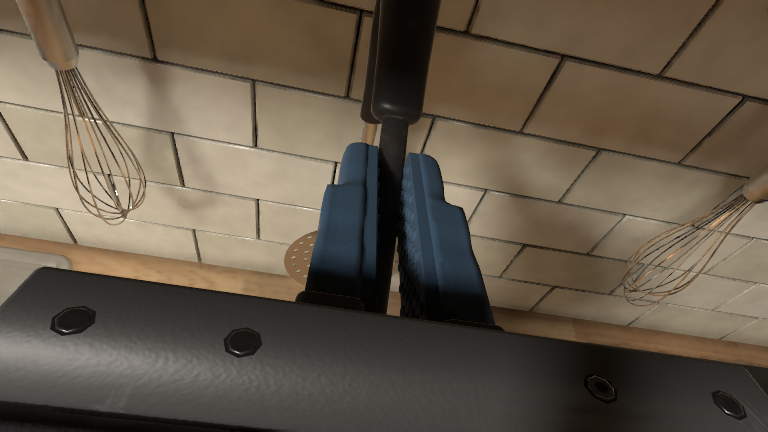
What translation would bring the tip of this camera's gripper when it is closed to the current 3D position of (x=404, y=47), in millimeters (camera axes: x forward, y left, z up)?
(5, -6, 45)

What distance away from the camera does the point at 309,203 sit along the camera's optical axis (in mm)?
471

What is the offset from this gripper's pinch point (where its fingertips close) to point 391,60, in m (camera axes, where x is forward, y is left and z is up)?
(0.003, -0.001, 0.040)

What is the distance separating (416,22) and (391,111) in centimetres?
3.6

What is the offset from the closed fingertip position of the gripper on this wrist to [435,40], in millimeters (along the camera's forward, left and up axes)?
(169, -36, 111)

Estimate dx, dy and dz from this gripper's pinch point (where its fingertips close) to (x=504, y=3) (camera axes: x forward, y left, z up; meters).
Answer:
(0.146, -0.079, 0.127)

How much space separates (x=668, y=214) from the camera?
45.4cm

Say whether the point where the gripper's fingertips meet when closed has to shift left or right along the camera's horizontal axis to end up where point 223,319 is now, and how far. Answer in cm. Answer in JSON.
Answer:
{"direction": "left", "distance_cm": 2.3}

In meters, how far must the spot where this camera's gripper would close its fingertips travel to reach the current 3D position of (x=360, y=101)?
0.232

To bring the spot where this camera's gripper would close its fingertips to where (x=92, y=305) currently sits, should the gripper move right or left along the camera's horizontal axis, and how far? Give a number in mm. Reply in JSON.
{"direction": "left", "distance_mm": 39}

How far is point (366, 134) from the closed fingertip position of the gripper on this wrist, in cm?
16.0

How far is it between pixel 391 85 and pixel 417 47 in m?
0.018

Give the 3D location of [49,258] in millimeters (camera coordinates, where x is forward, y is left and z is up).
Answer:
(543, 405, -51)

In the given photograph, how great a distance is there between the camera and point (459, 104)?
36.3 centimetres

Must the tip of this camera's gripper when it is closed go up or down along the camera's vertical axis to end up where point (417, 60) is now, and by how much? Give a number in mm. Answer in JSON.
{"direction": "up", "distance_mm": 40}

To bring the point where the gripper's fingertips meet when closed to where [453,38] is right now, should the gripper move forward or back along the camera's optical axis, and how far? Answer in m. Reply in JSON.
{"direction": "forward", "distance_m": 0.167}

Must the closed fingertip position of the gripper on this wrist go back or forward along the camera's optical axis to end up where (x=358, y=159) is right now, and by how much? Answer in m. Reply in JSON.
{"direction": "back", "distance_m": 0.019}

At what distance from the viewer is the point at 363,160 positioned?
0.134 m

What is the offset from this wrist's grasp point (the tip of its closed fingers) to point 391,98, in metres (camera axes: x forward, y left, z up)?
(-0.001, -0.001, 0.025)
